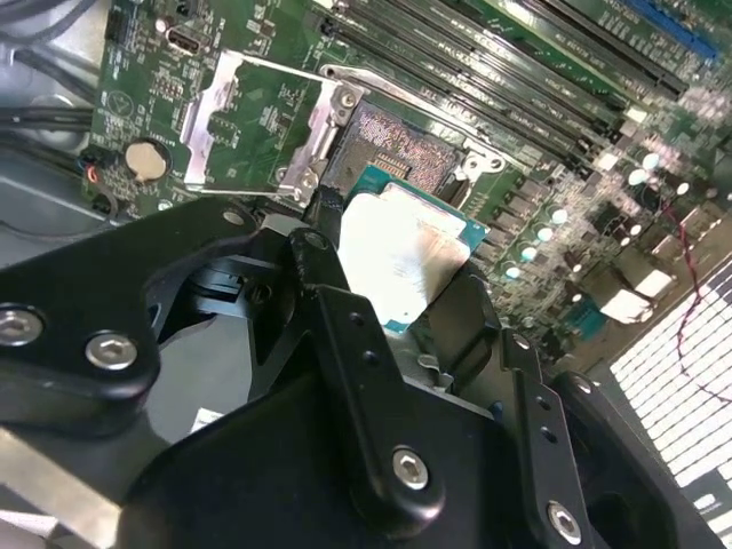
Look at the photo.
Between the spot at <440, 443> and the cpu cover @ <246, 120>, the more distant from the lens is the cpu cover @ <246, 120>.
Comparing the spot at <280, 517> and the spot at <723, 159>, the more distant object is the spot at <723, 159>.
The segment joining the cpu cover @ <246, 120> and the spot at <611, 172> has a length of 18.8 cm.
The distance from the spot at <651, 399> to the spot at <708, 510> is 5.6 cm.
